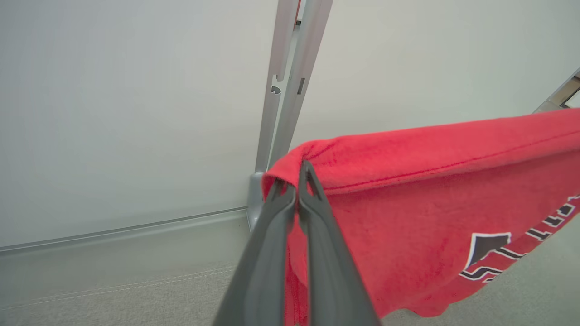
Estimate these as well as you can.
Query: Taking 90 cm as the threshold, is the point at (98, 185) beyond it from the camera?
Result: nope
